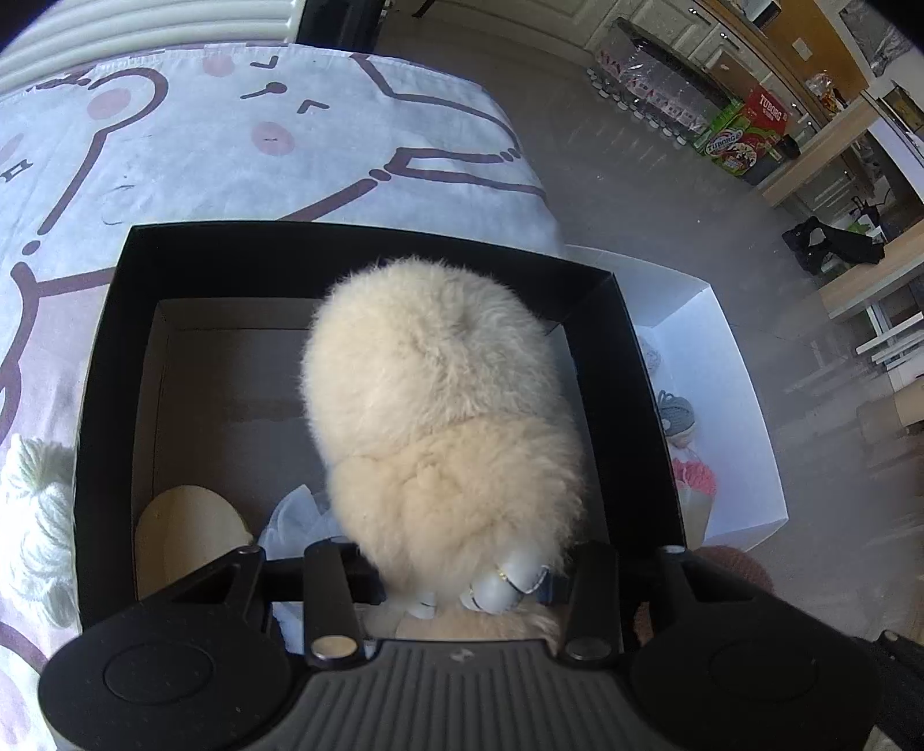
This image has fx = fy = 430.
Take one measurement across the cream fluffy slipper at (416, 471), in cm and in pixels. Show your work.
True span: about 6.7 cm
Endpoints: (329, 497), (575, 426)
Span in the image = sqrt((575 - 329)^2 + (497 - 426)^2) = 256 px
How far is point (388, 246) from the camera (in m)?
0.147
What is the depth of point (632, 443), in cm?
17.0
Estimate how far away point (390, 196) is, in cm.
23.7
